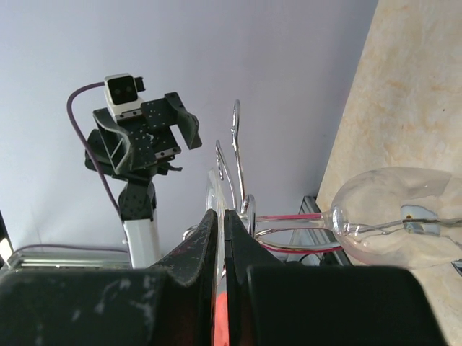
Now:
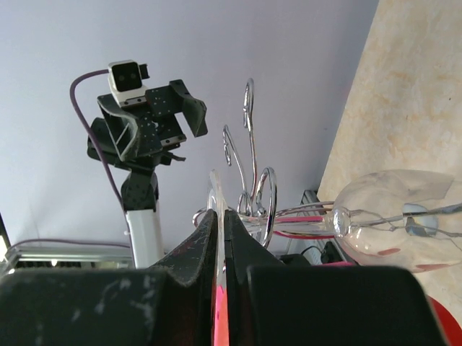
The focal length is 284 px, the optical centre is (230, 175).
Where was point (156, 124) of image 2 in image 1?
[151, 136]
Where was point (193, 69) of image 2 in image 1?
[192, 78]
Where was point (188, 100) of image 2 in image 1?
[182, 114]
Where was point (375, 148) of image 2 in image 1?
[372, 156]
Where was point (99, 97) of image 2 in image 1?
[94, 111]
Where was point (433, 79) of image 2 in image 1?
[428, 90]
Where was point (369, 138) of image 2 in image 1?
[366, 146]
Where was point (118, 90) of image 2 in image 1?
[114, 103]
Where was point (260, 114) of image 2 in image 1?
[258, 122]
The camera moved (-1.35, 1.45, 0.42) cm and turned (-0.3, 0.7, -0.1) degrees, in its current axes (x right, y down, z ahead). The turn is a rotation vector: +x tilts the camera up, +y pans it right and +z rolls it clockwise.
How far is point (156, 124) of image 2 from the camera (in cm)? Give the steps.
Match in image 1: (151, 136)
Lens distortion: small
With the camera's turn undone = (151, 136) rotated by (0.3, -0.7, 0.1) degrees = (147, 134)
Parallax in y = 134 − 124 = 10 px
Pixels from centre = 134 − 175 = -41 px
Depth = (focal length × move down − pixels from centre × move ahead) ÷ parallax = (284 × 1.45 − (-41) × 0.42) ÷ 10 = (411.8 − (-17.22)) ÷ 10 = 429.02 ÷ 10 = 42.9 cm
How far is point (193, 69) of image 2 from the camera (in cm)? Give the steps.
Match in image 1: (192, 78)
Lens distortion: small
With the camera's turn undone = (192, 78) rotated by (0.3, -0.7, 0.1) degrees = (189, 76)
Parallax in y = 76 − 69 = 7 px, too small to triangulate
Estimated depth ≈ 67.3 cm
